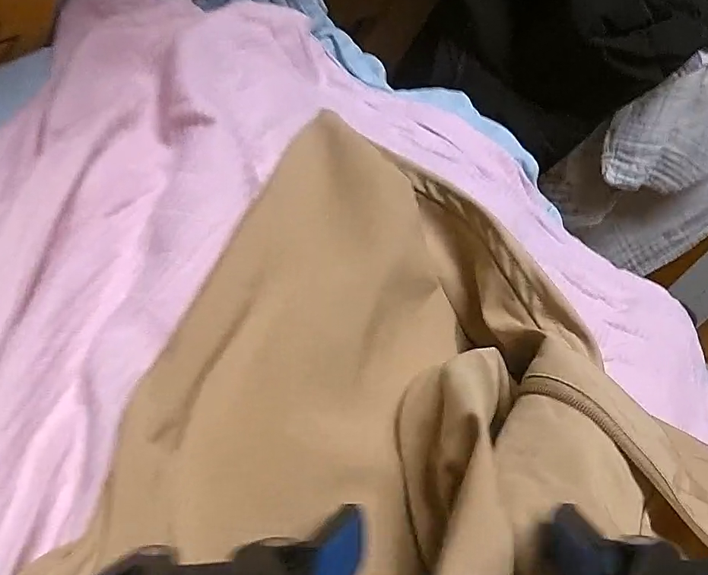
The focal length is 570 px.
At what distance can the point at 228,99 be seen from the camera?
261 millimetres

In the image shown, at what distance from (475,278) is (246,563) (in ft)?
0.552

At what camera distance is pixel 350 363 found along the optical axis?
0.190 meters

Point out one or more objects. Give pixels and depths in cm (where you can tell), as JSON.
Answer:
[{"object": "tan cloth", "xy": [469, 462]}, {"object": "pink sheet", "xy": [74, 196], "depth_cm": 20.5}, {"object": "white cloth", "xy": [705, 158], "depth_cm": 72.4}, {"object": "large tan coat", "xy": [317, 348], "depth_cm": 18.7}]

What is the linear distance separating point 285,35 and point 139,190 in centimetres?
16.6

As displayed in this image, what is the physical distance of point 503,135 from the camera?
39.5 centimetres

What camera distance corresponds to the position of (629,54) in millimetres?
579

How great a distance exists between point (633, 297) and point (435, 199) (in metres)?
0.203

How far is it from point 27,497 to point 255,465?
0.233 ft

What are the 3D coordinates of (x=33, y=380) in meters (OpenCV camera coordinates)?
(-0.103, 0.024, 0.155)

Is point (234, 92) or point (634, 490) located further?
point (234, 92)

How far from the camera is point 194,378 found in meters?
0.164

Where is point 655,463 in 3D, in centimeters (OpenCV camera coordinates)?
(9.9, 5.7, 15.9)

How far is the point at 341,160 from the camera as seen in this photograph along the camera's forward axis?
0.229m

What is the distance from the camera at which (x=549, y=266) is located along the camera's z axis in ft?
1.095

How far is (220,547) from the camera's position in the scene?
0.140 metres

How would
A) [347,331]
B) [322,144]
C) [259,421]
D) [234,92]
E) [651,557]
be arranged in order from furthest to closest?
[234,92], [322,144], [347,331], [259,421], [651,557]

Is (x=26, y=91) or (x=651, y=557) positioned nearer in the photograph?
(x=651, y=557)
